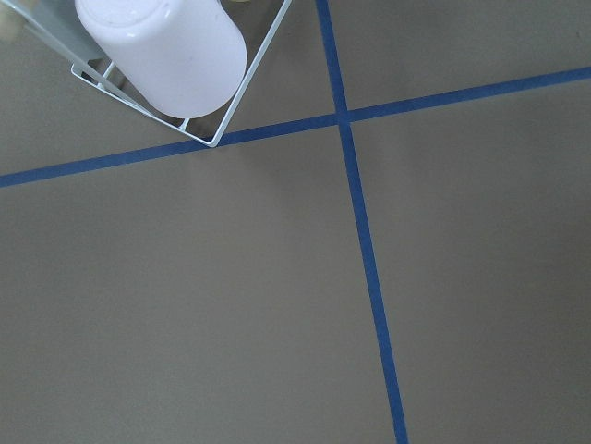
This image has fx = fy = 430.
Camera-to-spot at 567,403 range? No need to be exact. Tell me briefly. The spot at 567,403 is at a depth of 0.35 m.
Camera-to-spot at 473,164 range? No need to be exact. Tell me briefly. The spot at 473,164 is at a depth of 0.36 m.
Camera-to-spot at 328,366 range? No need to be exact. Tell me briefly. The spot at 328,366 is at a depth of 0.36 m.
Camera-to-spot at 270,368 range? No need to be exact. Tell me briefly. The spot at 270,368 is at a depth of 0.36 m.
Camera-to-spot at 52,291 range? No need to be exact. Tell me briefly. The spot at 52,291 is at a depth of 0.37 m.
